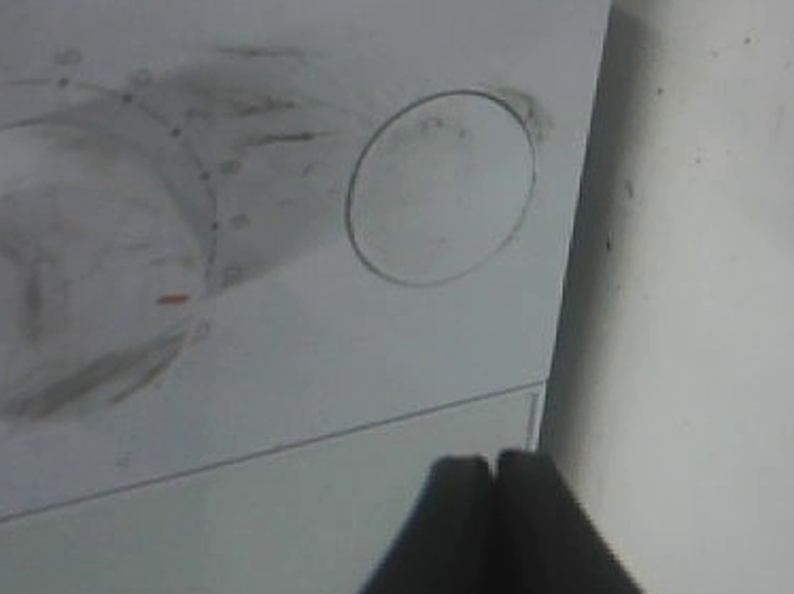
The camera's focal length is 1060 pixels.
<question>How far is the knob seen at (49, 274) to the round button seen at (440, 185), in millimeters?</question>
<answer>66</answer>
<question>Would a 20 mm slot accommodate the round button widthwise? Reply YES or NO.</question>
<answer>NO</answer>
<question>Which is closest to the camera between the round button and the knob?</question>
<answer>knob</answer>
